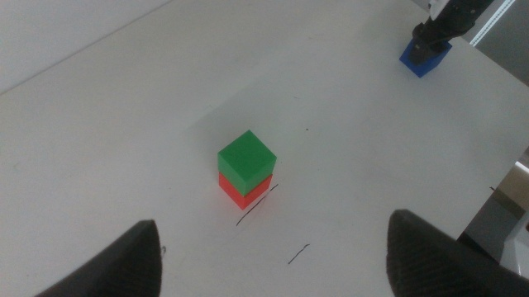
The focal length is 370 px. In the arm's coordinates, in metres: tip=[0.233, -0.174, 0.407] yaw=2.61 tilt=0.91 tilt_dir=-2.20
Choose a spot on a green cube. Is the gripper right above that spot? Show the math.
Green cube: at (246, 157)
Going straight down, the gripper lands: below the picture
Gap right in the picture ≈ 0.006 m
Gap up in the picture ≈ 0.172 m
Picture right, in the arm's axes = (cos(yaw), sin(yaw)) = (cos(2.61), sin(2.61)) = (-0.862, 0.507)
Picture up, in the arm's axes = (-sin(yaw), cos(yaw)) = (-0.507, -0.862)
Move = gap right × picture right + gap up × picture up = 0.006 × (-0.862, 0.507) + 0.172 × (-0.507, -0.862) = (-0.092, -0.145) m
New position = tip + move = (0.233, -0.174) + (-0.092, -0.145) = (0.141, -0.319) m
Distance to move = √((-0.092)² + (-0.145)²) = 0.172 m
Lined up (within 0.02 m)? 0.172 ≥ 0.02, so no
